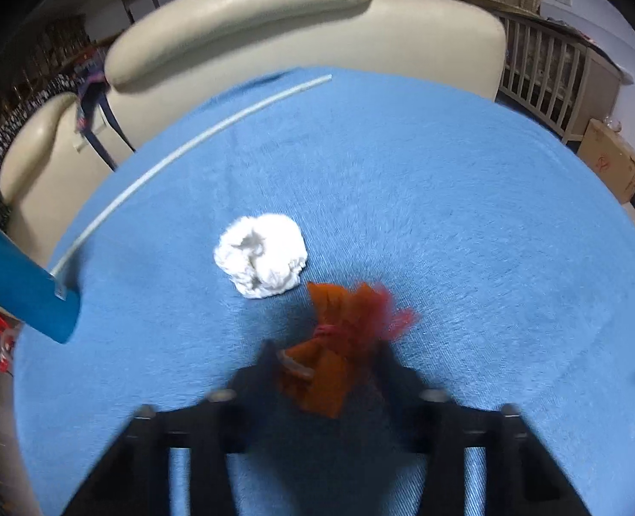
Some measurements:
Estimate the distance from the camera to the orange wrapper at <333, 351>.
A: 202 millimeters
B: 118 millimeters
B
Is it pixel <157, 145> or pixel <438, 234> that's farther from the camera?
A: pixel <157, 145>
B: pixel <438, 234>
A
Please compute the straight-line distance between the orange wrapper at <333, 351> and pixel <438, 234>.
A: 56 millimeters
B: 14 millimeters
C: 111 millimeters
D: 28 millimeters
C
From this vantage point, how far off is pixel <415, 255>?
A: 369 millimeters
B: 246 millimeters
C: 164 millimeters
C
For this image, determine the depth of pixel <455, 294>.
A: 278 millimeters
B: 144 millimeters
B
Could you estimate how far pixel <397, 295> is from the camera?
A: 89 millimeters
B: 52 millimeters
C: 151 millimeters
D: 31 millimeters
C
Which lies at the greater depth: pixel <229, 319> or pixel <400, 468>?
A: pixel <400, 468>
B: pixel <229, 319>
B
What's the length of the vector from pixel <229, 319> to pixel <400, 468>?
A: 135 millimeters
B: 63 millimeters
A
